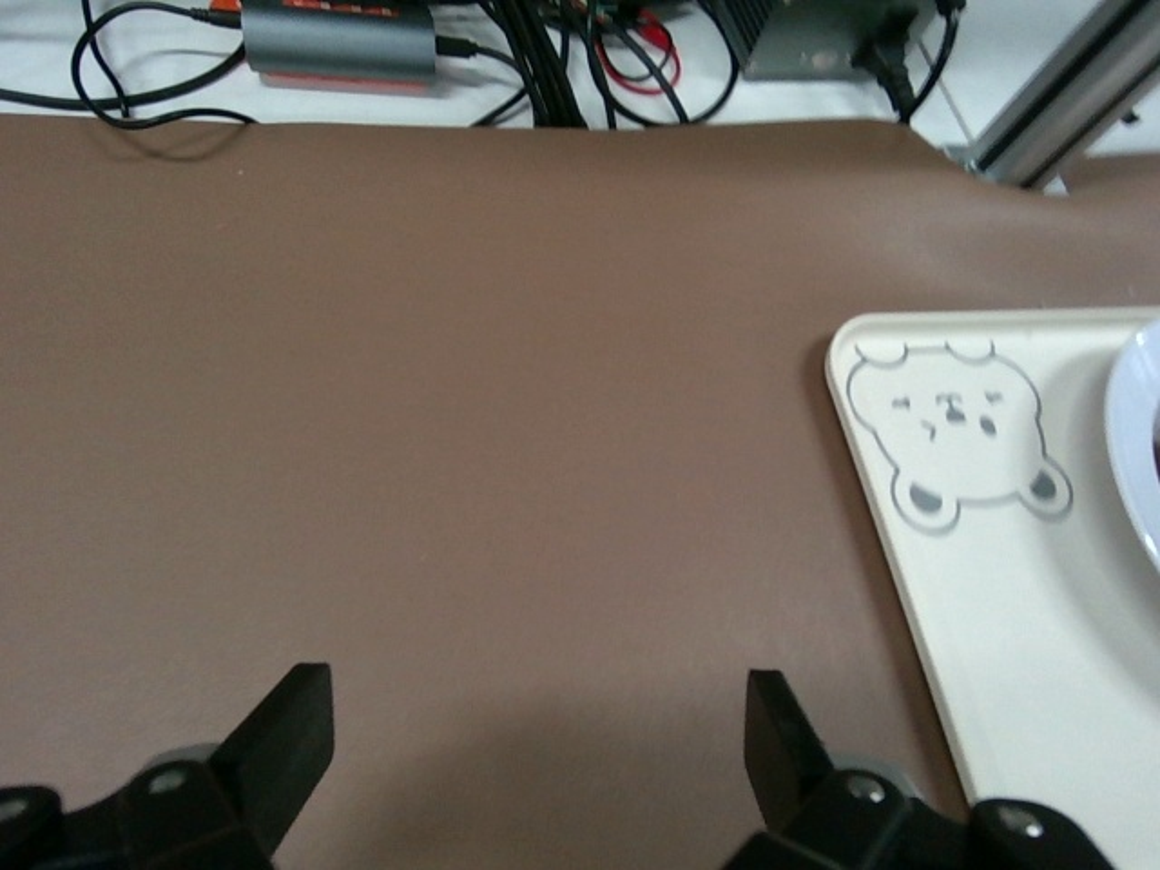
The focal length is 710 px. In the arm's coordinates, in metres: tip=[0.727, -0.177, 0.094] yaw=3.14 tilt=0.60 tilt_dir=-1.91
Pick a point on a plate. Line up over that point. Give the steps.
Plate: at (1133, 385)
Spot straight below the gripper: (500, 740)
Error right in the image ≈ 0.302 m
Error up in the image ≈ 0.156 m
Image right, in the arm's axes = (cos(yaw), sin(yaw)) = (cos(3.14), sin(3.14)) = (-1.000, 0.002)
Image up, in the arm's axes = (-sin(yaw), cos(yaw)) = (-0.002, -1.000)
Move = error right × image right + error up × image up = 0.302 × (-1.000, 0.002) + 0.156 × (-0.002, -1.000) = (-0.302, -0.155) m
Target = tip + move = (0.727, -0.177) + (-0.302, -0.155) = (0.425, -0.332) m
Length of the move = √((-0.302)² + (-0.155)²) = 0.339 m
Lined up to begin with (within 0.02 m)? 0.339 ≥ 0.02, so no
